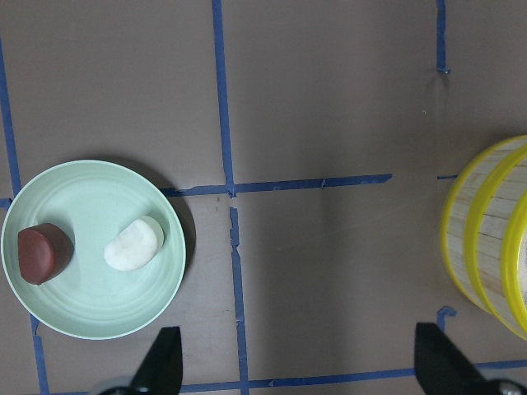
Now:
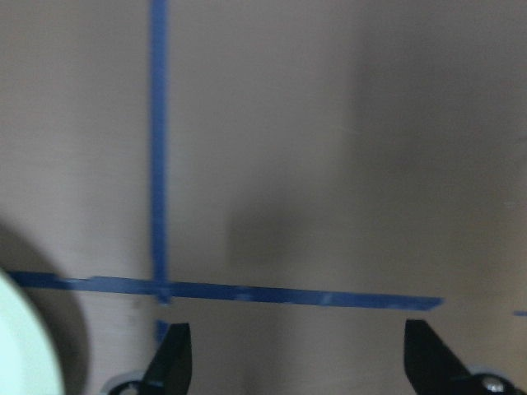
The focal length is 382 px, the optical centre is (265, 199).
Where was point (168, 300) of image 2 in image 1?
[234, 195]
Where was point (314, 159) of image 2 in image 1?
[303, 104]
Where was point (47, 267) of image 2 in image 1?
[168, 184]
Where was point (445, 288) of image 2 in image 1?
[392, 167]
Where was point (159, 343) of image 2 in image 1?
[232, 220]
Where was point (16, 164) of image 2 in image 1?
[146, 130]
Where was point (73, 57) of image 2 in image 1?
[169, 69]
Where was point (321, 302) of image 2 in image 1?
[321, 185]
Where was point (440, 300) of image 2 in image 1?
[390, 175]
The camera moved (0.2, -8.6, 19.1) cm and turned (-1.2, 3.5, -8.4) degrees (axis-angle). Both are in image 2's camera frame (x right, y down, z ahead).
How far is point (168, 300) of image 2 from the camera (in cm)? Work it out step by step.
Same point in image 1: (234, 195)
Lens distortion: small
Corrected for the turn = (234, 195) rotated by (1.2, -3.5, 8.4) degrees = (212, 181)
Parallax in y = 181 - 300 = -119 px
Pixels from centre = 181 - 199 = -18 px
Depth = (focal length * move down - pixels from centre * move ahead) / parallax = (382 * (-8.6) - (-18) * 19.1) / (-119) = (-3285.2 - (-343.8)) / (-119) = -2941.4 / (-119) = 24.7 cm
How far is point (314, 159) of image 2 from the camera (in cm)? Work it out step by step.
Same point in image 1: (303, 104)
Lens distortion: small
Corrected for the turn = (303, 104) rotated by (1.2, -3.5, 8.4) degrees = (294, 101)
Parallax in y = 101 - 159 = -58 px
Pixels from centre = 101 - 199 = -98 px
Depth = (focal length * move down - pixels from centre * move ahead) / parallax = (382 * (-8.6) - (-98) * 19.1) / (-58) = (-3285.2 - (-1871.8)) / (-58) = -1413.4 / (-58) = 24.4 cm
